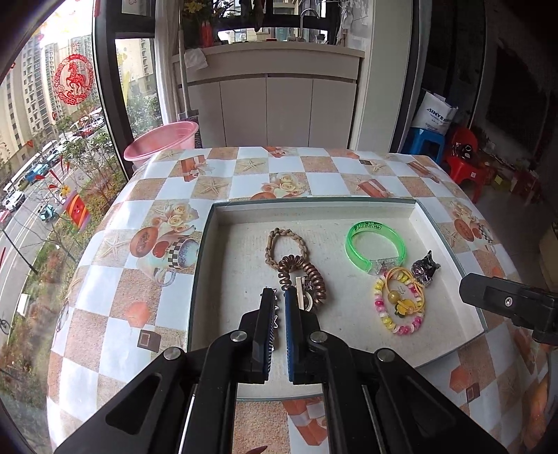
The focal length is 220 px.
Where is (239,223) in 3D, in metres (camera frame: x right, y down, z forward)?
(-0.054, -0.020, 0.272)

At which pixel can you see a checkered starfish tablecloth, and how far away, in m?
[146,300], 0.191 m

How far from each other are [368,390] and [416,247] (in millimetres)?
248

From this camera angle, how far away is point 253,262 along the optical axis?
0.767ft

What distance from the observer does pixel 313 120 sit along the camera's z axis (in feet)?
4.160

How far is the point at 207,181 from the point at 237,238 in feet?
0.481

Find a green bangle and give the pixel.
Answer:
(375, 244)

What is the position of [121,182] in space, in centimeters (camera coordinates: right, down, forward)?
(-86.0, -30.3, 89.2)

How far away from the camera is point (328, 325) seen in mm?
185

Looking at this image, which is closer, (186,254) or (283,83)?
(186,254)

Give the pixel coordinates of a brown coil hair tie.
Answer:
(307, 276)

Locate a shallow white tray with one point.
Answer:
[223, 265]

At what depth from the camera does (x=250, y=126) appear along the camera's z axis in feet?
4.237

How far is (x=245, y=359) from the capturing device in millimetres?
72

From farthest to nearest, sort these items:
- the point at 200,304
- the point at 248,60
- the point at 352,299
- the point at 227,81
1. the point at 227,81
2. the point at 248,60
3. the point at 352,299
4. the point at 200,304

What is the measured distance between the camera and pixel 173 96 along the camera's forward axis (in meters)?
1.032

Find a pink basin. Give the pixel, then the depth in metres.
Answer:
[160, 140], 0.937 metres

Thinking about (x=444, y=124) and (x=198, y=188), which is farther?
(x=444, y=124)

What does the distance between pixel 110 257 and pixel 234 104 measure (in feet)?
4.219

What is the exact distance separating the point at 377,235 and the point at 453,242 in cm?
14.7

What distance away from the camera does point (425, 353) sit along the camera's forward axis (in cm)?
15.7

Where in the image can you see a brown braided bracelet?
(279, 241)

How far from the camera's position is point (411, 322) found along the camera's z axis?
7.10 inches
